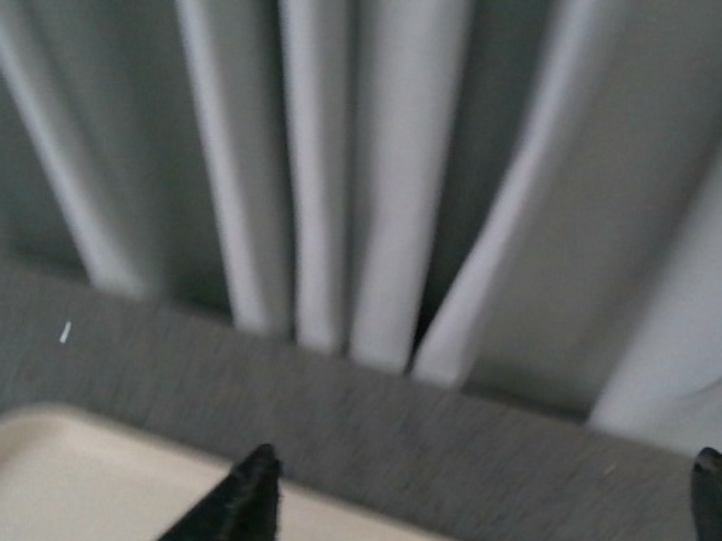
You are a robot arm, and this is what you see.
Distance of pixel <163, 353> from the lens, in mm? Pixel <163, 353> sits about 410 millimetres away.
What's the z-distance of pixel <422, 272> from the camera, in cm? The camera is 34.3 centimetres from pixel <422, 272>.
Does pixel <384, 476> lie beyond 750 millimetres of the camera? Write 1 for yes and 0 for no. 0
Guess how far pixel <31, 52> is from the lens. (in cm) 32.5 centimetres, roughly.
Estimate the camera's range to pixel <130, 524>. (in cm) 32.6 centimetres from the camera.
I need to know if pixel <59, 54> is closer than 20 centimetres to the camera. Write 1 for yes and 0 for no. 0
